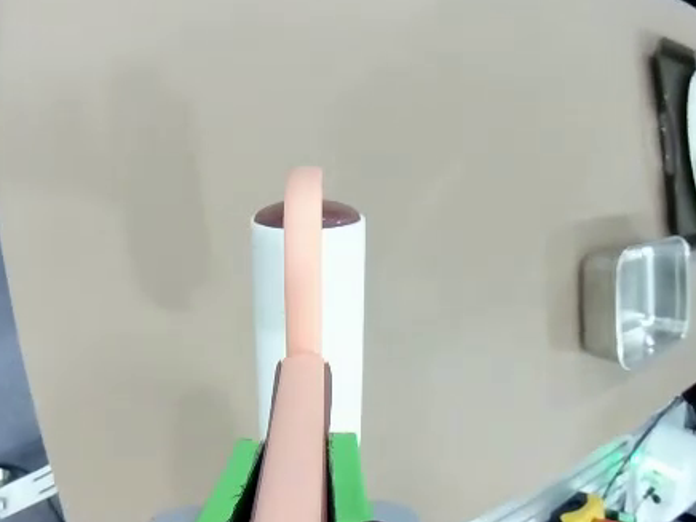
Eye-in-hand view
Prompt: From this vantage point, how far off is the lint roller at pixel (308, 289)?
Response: 7.0 in

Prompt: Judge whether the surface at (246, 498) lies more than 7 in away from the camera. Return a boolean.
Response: false

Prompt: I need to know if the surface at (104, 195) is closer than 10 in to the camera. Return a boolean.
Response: false

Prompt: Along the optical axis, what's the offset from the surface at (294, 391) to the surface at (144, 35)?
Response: 7.2 in

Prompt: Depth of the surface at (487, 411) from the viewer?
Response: 20.2 in

